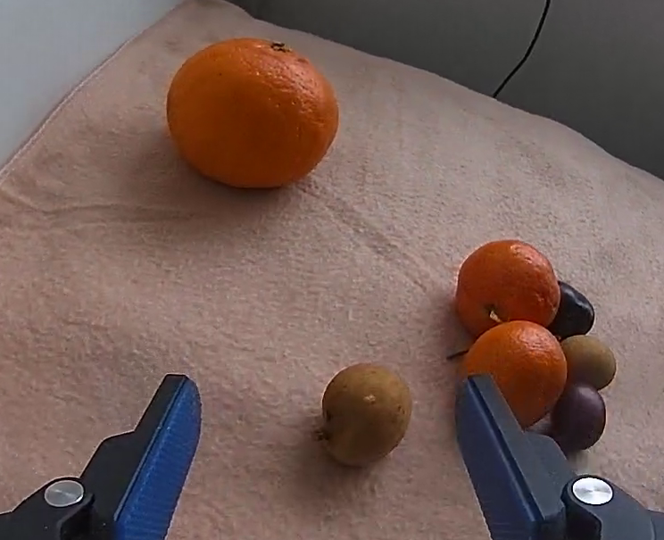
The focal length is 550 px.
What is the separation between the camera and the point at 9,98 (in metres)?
0.172

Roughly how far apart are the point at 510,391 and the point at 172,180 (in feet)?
0.498

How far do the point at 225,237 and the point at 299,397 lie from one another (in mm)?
71

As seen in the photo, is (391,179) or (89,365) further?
(391,179)

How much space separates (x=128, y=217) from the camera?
195 millimetres

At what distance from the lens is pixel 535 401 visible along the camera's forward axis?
0.167m

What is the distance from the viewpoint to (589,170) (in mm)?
329

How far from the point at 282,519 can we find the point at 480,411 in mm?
69

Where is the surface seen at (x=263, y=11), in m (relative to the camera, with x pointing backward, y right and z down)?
(-0.478, -0.065, -0.245)

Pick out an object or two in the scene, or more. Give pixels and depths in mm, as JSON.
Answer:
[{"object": "large orange", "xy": [252, 111], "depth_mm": 197}, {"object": "brown longan", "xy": [365, 414], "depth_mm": 144}, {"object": "peach towel", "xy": [0, 363], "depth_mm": 138}]

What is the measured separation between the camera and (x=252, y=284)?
0.193m

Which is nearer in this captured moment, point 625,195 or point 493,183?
point 493,183

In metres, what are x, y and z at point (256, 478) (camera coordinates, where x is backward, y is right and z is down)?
(-0.144, -0.021, 0.058)

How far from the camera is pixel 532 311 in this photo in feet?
0.620

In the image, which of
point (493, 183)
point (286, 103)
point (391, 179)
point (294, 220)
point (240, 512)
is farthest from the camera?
point (493, 183)

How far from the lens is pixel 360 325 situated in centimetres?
19.4

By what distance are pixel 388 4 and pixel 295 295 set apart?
1.183ft

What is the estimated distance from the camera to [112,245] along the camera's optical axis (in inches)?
7.24
